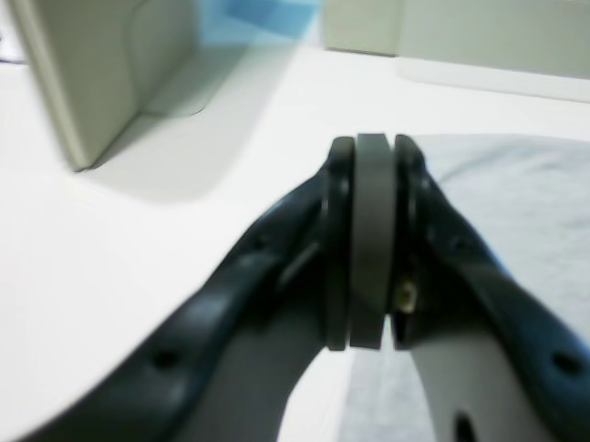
Please report the distance between the lens and the spot at pixel (350, 11). Tell me briefly.
Around 0.531 metres.
Please report the distance between the lens and the spot at pixel (548, 257). Tell me briefly.
Around 0.361 metres.
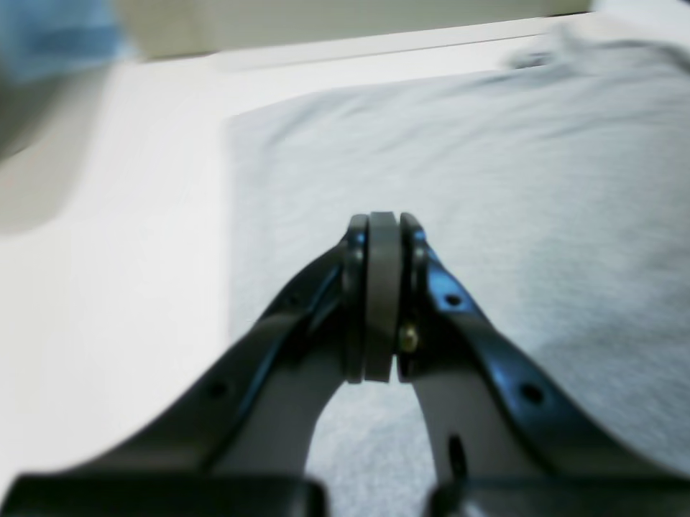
Please report the distance between the lens and the spot at pixel (83, 322). Tell me briefly.
Around 0.303 metres.
Please report the distance between the lens and the spot at pixel (557, 101). Tell me briefly.
Around 0.424 metres.
